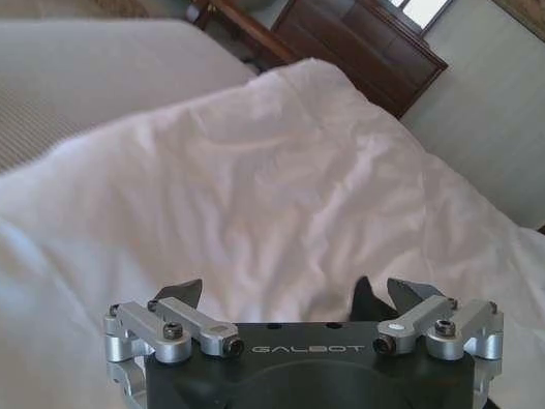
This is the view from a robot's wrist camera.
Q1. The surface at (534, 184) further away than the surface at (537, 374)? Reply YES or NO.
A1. YES.

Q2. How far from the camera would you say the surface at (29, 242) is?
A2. 26.4 centimetres.

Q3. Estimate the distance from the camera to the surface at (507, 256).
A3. 104.7 centimetres.

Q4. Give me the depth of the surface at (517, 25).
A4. 277.9 centimetres.

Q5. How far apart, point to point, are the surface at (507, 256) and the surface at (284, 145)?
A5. 72.3 centimetres.

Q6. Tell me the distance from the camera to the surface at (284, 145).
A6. 68.7 centimetres.

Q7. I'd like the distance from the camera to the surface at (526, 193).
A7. 319.7 centimetres.

